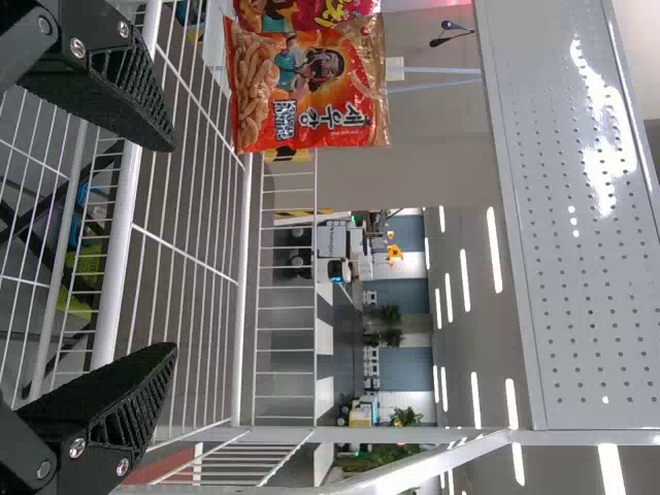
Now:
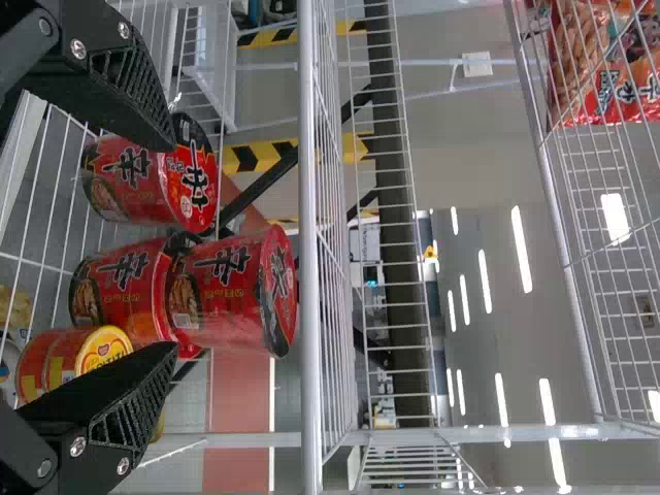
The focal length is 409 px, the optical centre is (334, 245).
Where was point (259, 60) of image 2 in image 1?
hidden
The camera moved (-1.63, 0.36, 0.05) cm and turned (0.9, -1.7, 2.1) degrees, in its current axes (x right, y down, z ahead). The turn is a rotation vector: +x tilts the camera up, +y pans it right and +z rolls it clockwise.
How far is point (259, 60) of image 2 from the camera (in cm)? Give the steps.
In image 1: hidden, so can't triangulate
Depth by eye ≈ 192.4 cm
